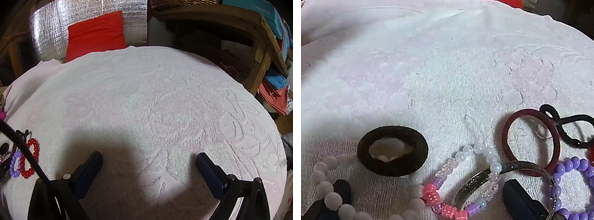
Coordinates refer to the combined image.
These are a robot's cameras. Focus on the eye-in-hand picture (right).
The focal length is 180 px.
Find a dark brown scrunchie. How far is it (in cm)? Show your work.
Position in the image: (367, 154)
Opposite edges: (356, 151), (428, 151)
Size in pixels = 428 − 356 = 72 px
Actual size ≈ 4.8 cm
Depth = focal length × actual size ÷ size in pixels = 180 × 4.8 ÷ 72 = 12.0 cm
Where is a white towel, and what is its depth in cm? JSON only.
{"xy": [425, 75], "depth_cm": 17.0}
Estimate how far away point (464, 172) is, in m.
0.11
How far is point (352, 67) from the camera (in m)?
0.19
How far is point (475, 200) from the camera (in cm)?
9.9
